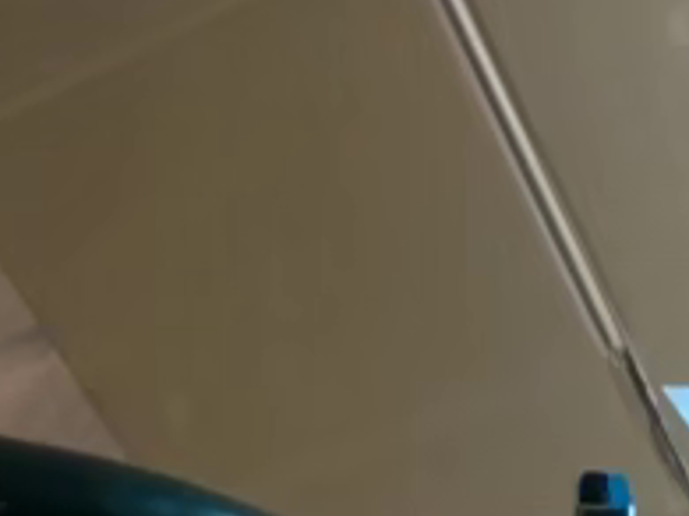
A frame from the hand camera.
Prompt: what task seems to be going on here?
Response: unclear, no task is plain to see

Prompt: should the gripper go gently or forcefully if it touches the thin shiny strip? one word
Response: gently

Prompt: How far away does the spot at (489, 196) sit from the point where this was shot (millimeters)?
Response: I'd estimate 935mm.

Prompt: Can you tell how far the point near (291, 125) is from the camera (millimeters)?
Response: The camera is 951mm from the point near (291, 125).

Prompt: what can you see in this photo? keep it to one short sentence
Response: a brownish flat surface with a shiny metallic strip, a dark curved edge, a pinkish patch at the left and small blue bits at the right.

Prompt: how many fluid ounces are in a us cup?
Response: 8 fluid ounces

